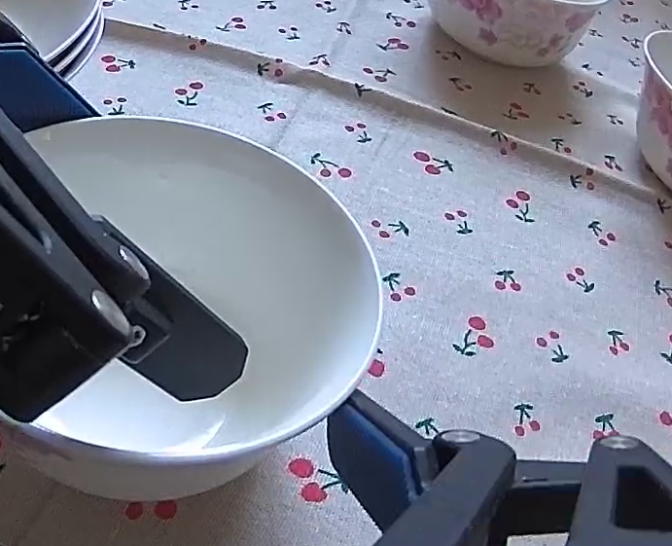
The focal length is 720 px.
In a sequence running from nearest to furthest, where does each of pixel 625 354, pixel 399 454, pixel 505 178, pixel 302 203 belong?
1. pixel 399 454
2. pixel 302 203
3. pixel 625 354
4. pixel 505 178

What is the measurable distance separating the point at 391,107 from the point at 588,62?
160 millimetres

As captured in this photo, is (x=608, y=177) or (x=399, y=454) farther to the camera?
(x=608, y=177)

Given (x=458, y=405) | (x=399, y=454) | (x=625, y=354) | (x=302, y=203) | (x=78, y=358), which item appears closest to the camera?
(x=78, y=358)

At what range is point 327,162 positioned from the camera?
287 mm

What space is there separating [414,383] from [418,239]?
6.4 centimetres

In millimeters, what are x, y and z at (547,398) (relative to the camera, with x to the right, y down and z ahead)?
(70, 40, 227)

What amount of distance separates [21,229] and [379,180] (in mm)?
217

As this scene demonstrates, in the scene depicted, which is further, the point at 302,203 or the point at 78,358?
the point at 302,203

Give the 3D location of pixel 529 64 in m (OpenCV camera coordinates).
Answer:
(0.105, -0.105, 0.360)

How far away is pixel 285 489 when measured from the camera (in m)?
0.189

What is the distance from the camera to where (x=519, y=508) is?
3.77 inches

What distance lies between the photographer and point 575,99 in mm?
364

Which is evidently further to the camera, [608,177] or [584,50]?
[584,50]

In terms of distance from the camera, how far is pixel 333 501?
190 mm

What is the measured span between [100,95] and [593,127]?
0.237 m

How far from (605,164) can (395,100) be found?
10.5cm

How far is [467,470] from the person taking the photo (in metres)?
0.093

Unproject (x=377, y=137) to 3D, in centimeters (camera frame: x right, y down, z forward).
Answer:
(1.9, -5.7, 30.5)

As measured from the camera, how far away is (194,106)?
297mm

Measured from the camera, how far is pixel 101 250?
100 millimetres

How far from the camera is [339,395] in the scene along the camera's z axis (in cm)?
13.3

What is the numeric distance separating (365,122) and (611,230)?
0.383 feet
